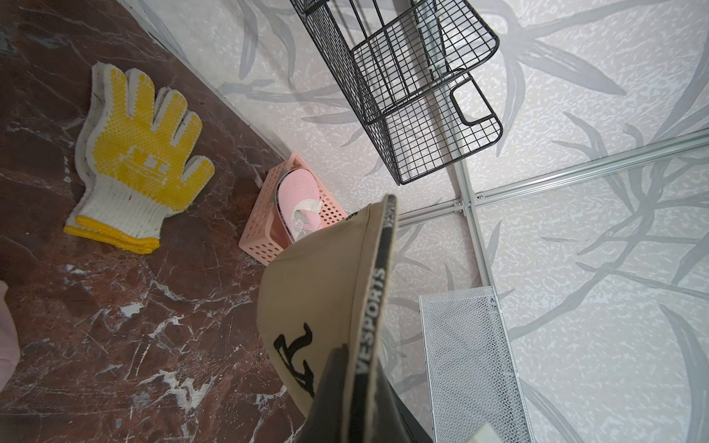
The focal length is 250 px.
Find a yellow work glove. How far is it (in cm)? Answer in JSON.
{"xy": [146, 186], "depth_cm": 31.9}
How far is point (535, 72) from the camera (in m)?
0.48
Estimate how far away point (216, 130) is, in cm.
45.6
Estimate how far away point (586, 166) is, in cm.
67.5
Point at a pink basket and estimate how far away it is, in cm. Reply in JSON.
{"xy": [264, 240], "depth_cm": 40.7}
